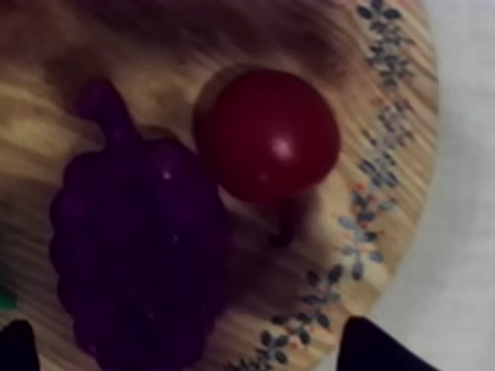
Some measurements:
Operator: If we moved the round wooden board at x=396, y=161 instead of the camera, which way sideways would it need to go to be horizontally centred in the photo? Answer in JSON.
Robot: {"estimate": "left"}
Operator: To get the round wooden board at x=396, y=161 over to the small red fruit at x=268, y=134, would it have to go right or left in the image? Answer in JSON.
Robot: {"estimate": "left"}
Operator: Is the width of the small red fruit at x=268, y=134 smaller than 0.11 m? Answer in JSON.
Robot: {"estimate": true}
